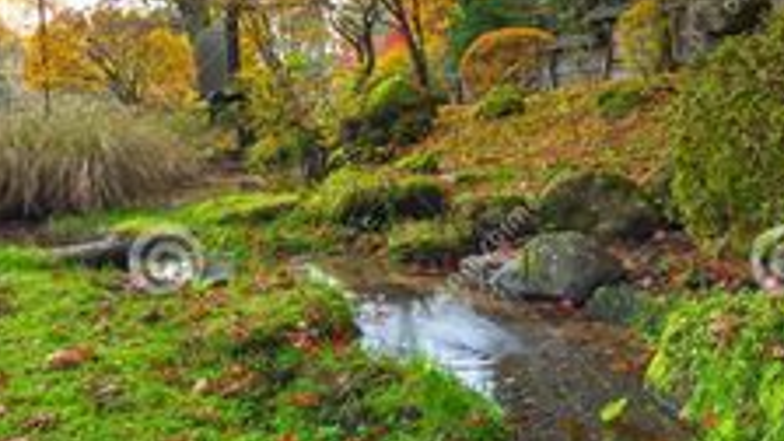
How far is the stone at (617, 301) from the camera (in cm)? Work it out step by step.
Edge pixels: (583, 304), (645, 304)
Real span ~ 36.7 cm
Span in the image = 645 - 583 = 62 px
Focal length ~ 770 px
Depth = focal length * real span / span in the image = 770 * 36.7 / 62 = 455.8 cm
